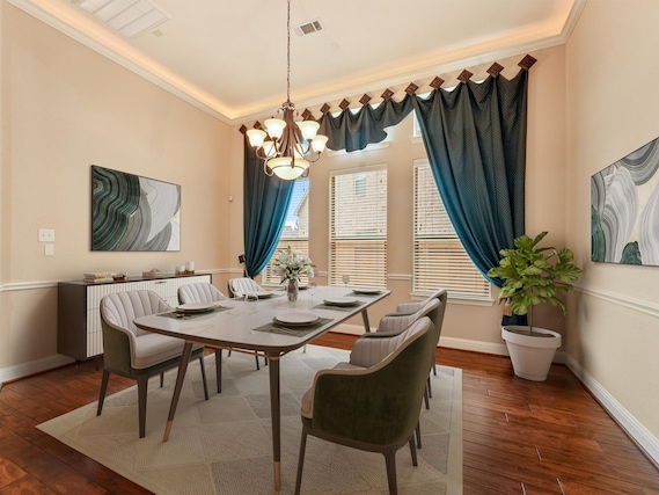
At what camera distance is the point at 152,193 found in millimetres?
4026

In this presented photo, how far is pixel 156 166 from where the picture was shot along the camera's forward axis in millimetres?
4124

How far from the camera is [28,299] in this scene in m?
2.86

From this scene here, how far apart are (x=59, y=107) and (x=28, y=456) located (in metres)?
3.13

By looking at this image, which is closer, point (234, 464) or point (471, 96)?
point (234, 464)

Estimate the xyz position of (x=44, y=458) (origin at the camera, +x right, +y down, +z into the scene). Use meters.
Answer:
(-1.65, 1.22, 1.74)

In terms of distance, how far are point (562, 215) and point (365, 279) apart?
236 cm

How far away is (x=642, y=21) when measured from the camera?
2130 millimetres

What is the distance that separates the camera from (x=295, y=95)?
4.74 metres

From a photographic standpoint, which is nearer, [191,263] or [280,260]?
[280,260]

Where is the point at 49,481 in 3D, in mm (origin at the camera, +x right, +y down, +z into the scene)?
(-1467, 1221, 1568)

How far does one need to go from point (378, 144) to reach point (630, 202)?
2.79 meters

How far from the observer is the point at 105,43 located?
11.3 feet

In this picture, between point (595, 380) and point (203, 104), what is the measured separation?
18.8 feet

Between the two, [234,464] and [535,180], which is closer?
[234,464]

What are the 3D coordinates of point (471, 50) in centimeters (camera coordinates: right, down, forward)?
(166, -232, 377)

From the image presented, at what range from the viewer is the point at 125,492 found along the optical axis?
153 centimetres

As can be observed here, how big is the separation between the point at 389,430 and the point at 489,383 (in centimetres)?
204

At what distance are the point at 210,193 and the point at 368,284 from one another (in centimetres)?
294

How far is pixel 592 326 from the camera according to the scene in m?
2.85

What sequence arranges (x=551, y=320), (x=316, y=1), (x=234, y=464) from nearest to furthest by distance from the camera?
1. (x=234, y=464)
2. (x=316, y=1)
3. (x=551, y=320)

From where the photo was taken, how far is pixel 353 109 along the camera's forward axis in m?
4.48

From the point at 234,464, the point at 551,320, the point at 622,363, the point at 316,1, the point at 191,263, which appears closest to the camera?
the point at 234,464
